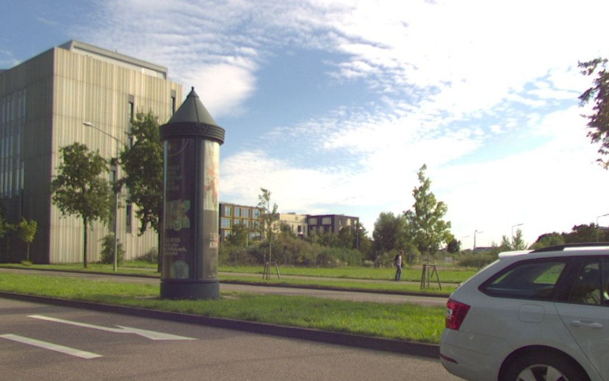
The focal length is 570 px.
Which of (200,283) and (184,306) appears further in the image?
(200,283)

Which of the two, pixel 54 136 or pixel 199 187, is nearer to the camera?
pixel 199 187

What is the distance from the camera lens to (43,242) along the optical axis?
61506 mm

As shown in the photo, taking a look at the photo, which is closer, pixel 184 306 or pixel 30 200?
pixel 184 306

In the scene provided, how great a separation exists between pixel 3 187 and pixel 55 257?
15026mm

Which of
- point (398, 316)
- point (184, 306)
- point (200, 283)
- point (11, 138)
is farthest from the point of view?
point (11, 138)

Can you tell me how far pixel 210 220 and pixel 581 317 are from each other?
35.4 feet

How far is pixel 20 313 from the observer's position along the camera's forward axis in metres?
12.5

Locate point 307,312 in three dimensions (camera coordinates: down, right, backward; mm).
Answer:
(2336, 57, -11005)

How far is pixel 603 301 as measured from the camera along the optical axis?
439 centimetres

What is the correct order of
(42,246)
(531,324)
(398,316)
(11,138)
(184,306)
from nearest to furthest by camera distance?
(531,324) < (398,316) < (184,306) < (42,246) < (11,138)

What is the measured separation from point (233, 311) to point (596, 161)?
685 inches

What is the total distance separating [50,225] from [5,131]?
17110mm

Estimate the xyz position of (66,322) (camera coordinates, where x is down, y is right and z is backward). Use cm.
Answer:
(253, -472, -1082)

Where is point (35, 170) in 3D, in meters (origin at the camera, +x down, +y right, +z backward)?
(-2.18, -30.86, -63.86)

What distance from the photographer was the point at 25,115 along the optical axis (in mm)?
66452

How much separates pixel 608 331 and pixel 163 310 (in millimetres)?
8996

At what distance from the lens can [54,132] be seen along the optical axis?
62170mm

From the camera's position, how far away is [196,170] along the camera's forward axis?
14049 mm

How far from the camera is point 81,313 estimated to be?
1245 centimetres

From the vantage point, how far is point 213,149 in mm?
14508

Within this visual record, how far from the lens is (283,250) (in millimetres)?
70911

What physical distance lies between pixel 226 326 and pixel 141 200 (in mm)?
29770
